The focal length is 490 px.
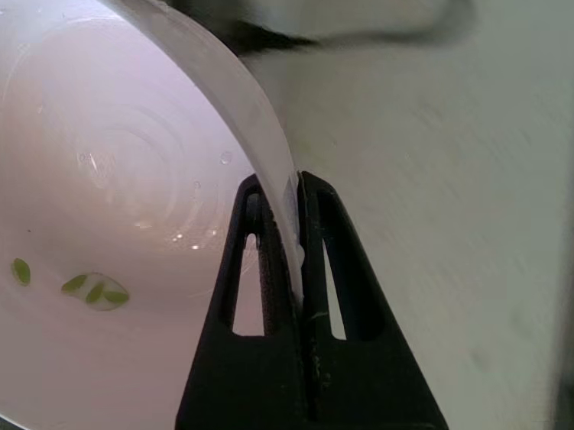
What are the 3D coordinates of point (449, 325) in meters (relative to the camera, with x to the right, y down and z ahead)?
(0.127, 0.088, 0.403)

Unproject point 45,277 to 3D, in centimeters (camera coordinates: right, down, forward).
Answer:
(-9.9, 2.6, 19.3)

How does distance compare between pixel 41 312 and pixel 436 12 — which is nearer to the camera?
pixel 41 312

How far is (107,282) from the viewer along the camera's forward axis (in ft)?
0.651

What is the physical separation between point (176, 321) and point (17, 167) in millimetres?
87

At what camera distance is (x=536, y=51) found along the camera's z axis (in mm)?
395

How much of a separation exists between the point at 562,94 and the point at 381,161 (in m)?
0.145

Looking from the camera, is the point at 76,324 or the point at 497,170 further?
the point at 497,170

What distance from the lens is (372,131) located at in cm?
41.1

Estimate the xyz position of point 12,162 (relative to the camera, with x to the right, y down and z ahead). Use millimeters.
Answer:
(-106, -20, 180)

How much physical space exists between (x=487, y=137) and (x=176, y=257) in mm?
297

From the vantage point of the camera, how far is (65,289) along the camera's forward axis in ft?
0.640

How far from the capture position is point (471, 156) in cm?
40.3

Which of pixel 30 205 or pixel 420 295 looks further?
pixel 420 295

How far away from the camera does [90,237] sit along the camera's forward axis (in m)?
0.194

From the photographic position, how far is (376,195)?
1.351 feet

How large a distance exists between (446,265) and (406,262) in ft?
0.100

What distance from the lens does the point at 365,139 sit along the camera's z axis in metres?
0.412

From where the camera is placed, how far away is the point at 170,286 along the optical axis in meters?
0.198

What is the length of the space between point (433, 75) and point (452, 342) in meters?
0.213

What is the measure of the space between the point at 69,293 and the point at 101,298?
13mm
